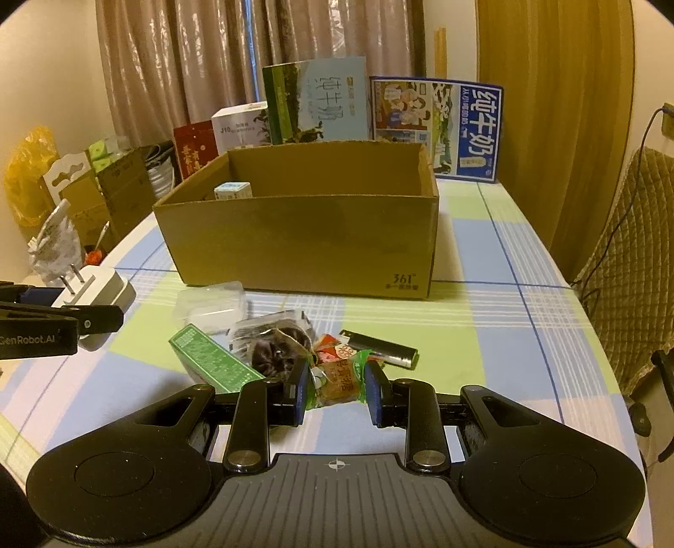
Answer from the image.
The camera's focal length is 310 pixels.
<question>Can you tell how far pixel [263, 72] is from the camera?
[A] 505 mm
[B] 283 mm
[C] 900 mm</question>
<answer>[A] 505 mm</answer>
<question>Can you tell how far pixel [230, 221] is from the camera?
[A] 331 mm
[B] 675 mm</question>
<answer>[A] 331 mm</answer>
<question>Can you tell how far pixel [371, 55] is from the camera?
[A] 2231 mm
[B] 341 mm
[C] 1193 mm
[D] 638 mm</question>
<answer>[C] 1193 mm</answer>
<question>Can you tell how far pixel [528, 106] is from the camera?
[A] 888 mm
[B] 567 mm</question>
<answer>[B] 567 mm</answer>
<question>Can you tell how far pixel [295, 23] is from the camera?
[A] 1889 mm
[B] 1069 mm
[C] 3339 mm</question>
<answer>[B] 1069 mm</answer>
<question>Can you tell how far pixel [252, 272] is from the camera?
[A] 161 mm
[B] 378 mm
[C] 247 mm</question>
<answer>[B] 378 mm</answer>
